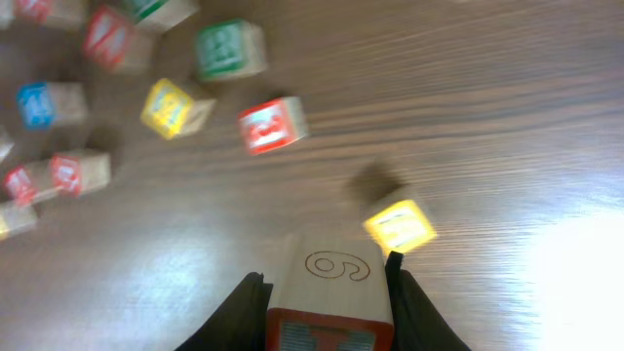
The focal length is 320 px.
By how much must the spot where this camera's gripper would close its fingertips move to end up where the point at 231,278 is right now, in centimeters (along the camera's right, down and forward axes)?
(-7.1, 6.1, 19.8)

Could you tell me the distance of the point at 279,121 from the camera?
8.12 inches

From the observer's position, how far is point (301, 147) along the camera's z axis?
0.784ft

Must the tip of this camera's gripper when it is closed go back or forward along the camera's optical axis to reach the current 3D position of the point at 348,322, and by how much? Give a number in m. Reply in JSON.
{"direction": "back", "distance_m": 0.027}

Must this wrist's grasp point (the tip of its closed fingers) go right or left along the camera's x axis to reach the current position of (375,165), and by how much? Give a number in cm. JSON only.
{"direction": "right", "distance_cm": 4.8}

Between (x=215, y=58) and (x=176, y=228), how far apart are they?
166 millimetres

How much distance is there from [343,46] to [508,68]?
10.2 cm

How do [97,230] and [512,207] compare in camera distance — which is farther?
[97,230]

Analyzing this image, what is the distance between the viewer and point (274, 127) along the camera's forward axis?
0.208 meters

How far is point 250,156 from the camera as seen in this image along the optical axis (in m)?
0.253

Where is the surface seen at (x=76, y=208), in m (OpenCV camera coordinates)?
(-0.242, 0.035, 0.326)

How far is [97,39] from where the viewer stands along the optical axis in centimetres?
22.9

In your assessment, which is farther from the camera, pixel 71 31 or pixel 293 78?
pixel 71 31

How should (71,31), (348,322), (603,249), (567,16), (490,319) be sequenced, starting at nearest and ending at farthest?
1. (348,322)
2. (567,16)
3. (603,249)
4. (490,319)
5. (71,31)

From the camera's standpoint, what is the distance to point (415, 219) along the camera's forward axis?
19.8 cm

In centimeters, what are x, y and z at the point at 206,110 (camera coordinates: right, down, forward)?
(-8.0, -5.0, 24.5)

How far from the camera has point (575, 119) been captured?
0.610 ft

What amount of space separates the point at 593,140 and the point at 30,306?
59.2 centimetres

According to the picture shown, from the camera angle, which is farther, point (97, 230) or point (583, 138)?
point (97, 230)

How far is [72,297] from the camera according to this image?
1.210ft

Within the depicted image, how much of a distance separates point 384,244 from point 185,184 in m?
0.177

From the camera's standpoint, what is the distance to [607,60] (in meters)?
0.175

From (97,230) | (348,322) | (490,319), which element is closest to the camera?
(348,322)

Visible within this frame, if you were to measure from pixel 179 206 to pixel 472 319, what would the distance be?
25.9cm

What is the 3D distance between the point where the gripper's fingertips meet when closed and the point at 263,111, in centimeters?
13.9

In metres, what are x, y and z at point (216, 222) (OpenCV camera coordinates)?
(-0.081, 0.043, 0.280)

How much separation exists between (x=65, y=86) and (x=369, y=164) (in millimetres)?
263
